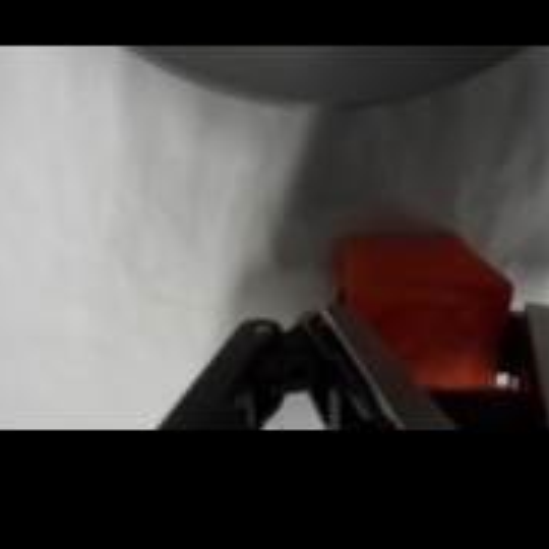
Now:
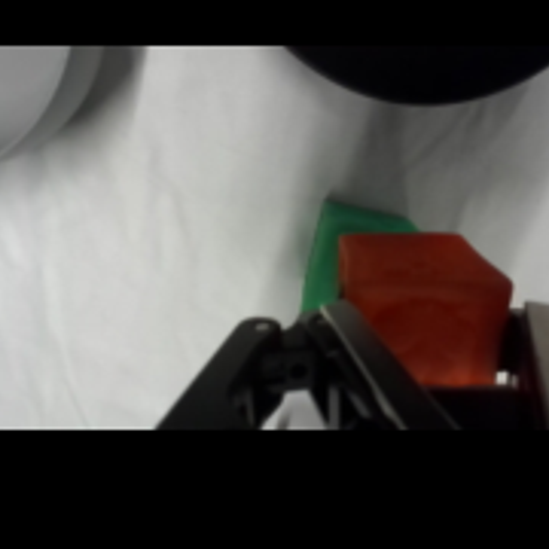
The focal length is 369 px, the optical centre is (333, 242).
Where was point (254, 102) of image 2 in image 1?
out of view
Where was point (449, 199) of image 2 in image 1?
out of view
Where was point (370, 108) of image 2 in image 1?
out of view
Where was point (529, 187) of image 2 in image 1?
out of view
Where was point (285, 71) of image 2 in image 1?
out of view
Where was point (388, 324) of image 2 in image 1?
moved
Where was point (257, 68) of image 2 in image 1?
out of view
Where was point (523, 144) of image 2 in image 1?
out of view
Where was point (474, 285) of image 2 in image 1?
on the gripper
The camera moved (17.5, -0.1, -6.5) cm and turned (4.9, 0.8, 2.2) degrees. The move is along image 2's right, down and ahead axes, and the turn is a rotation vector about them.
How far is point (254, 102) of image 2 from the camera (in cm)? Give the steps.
In image 1: out of view, so can't triangulate
Depth ≈ 20.9 cm
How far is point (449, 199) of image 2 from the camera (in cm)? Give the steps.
In image 1: out of view, so can't triangulate
Depth ≈ 22.6 cm
